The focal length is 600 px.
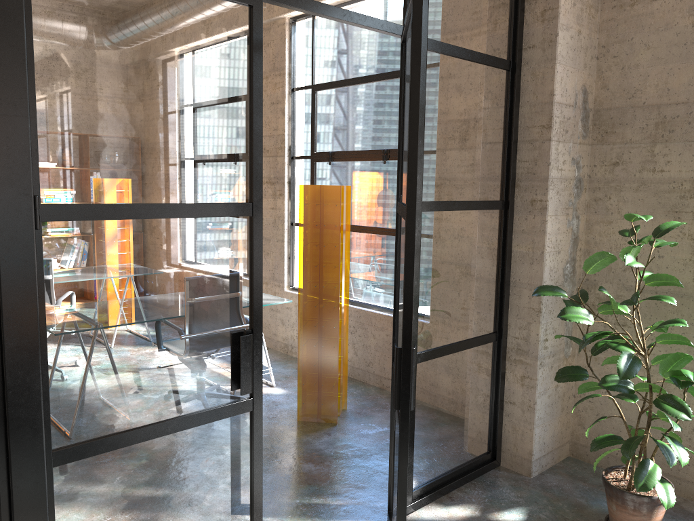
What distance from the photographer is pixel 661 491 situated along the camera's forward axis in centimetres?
270

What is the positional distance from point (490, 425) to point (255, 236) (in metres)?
2.03

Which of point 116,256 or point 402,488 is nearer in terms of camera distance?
point 116,256

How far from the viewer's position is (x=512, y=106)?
10.8 ft

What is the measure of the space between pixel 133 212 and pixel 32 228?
312 millimetres

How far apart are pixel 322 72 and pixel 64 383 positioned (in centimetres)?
404

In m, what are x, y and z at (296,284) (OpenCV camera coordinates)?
(-0.49, 0.23, 5.78)

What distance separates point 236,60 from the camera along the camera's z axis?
2.14 meters

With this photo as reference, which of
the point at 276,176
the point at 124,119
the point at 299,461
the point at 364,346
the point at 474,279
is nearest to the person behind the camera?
the point at 124,119

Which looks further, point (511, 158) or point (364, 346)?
point (364, 346)

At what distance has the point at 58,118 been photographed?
1764mm

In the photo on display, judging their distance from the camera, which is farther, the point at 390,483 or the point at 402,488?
the point at 390,483

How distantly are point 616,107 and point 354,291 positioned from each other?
8.43 feet

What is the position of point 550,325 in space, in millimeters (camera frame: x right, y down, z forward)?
(1153, 370, 3404)

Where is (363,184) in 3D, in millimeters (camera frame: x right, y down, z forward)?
(138, -629, 5002)

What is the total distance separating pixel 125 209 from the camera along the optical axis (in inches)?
75.5

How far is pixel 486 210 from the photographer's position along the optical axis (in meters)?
3.28

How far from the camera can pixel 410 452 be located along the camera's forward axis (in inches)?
118

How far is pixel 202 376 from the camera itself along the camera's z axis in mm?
2184

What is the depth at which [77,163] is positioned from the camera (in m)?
1.81

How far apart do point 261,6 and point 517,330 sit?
2237 mm

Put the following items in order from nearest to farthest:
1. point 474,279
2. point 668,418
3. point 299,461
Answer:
point 668,418 → point 474,279 → point 299,461

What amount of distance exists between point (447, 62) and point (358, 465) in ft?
7.57
